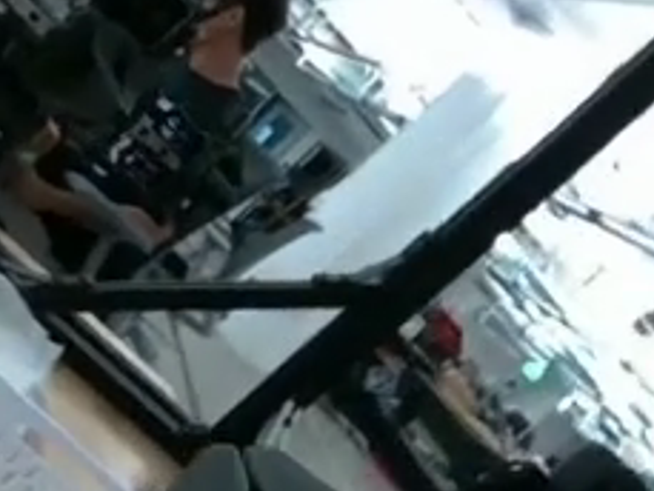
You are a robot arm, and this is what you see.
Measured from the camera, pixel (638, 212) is 4.233 meters away.
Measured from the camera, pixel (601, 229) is 4.230 meters away.
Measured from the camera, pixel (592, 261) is 4.245 meters away.
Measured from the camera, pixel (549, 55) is 4.374 meters away.
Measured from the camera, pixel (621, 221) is 4.217 meters away.
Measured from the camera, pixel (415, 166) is 4.416 meters away.
